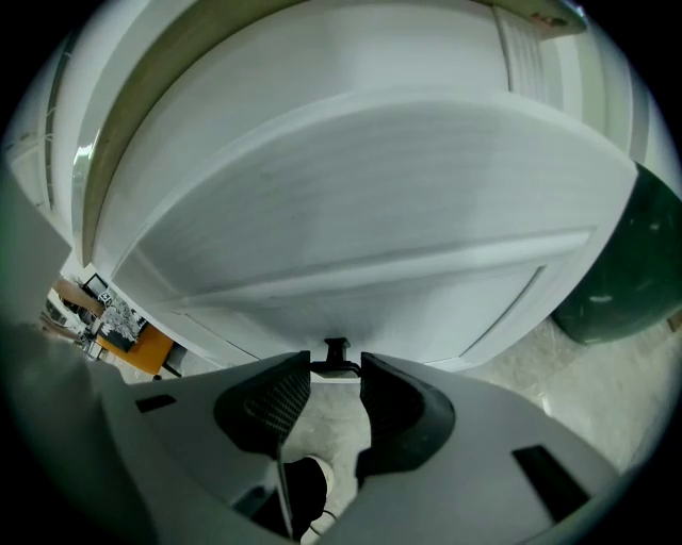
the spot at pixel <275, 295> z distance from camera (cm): 7.7
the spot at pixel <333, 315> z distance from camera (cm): 8.6
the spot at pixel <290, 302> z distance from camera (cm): 8.1
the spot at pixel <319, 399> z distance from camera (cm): 48.4
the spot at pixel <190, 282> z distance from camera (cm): 7.7
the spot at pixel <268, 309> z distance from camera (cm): 8.7
